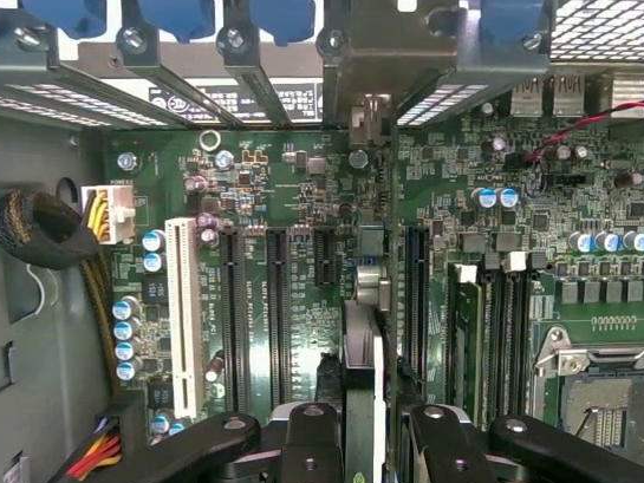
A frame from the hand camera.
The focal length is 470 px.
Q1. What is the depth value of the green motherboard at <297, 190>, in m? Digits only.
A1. 0.206

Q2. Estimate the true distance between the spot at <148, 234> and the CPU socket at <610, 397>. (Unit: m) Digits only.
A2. 0.226

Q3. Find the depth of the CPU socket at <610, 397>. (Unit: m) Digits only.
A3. 0.216

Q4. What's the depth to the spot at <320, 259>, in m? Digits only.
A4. 0.207

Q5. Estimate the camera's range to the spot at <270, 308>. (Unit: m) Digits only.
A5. 0.212

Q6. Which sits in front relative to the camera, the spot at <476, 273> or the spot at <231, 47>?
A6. spot at <231, 47>

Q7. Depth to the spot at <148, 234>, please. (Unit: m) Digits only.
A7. 0.202

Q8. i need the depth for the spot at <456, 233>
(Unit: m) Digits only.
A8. 0.208

